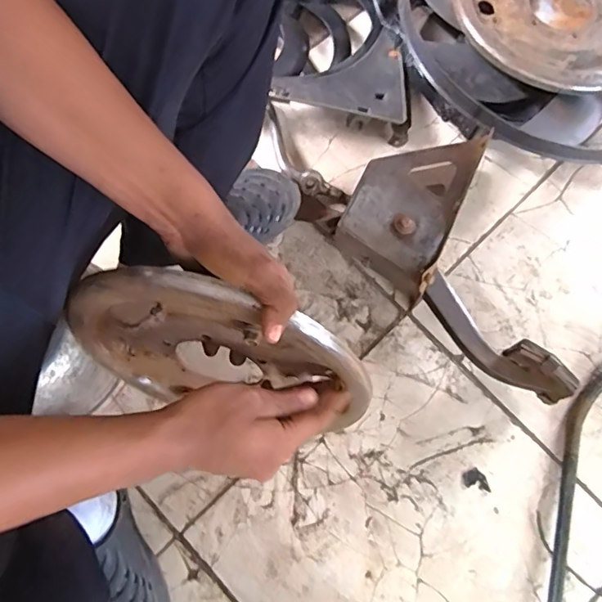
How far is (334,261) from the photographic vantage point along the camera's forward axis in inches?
28.33

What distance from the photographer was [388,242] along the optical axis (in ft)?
2.152

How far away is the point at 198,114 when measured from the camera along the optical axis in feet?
1.559

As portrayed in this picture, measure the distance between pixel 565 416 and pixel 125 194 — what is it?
599 millimetres

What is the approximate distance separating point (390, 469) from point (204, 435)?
348 millimetres

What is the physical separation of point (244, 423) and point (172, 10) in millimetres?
305

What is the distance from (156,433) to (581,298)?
61.9cm

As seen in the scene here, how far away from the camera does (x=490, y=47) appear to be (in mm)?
679

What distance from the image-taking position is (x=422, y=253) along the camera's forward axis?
649 millimetres

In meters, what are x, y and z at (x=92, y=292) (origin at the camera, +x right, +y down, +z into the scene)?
(-0.175, -0.007, 0.430)

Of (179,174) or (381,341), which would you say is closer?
(179,174)

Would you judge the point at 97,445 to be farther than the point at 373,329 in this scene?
No

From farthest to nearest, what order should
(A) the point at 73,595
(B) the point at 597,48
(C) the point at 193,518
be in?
(B) the point at 597,48 → (C) the point at 193,518 → (A) the point at 73,595

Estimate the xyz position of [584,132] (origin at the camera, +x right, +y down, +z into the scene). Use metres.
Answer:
(0.388, -0.231, 0.700)

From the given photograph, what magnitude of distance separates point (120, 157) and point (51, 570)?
1.159ft

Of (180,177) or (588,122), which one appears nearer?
(180,177)

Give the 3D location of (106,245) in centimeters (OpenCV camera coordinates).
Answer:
(-21.6, -6.1, 56.9)

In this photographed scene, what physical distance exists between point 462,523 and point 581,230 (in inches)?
17.68

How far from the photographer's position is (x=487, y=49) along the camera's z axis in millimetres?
680

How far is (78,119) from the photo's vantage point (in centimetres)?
35.8

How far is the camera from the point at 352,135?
0.772 metres

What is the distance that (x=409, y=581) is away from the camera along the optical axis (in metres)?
0.609

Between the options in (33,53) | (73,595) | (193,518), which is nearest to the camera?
(33,53)
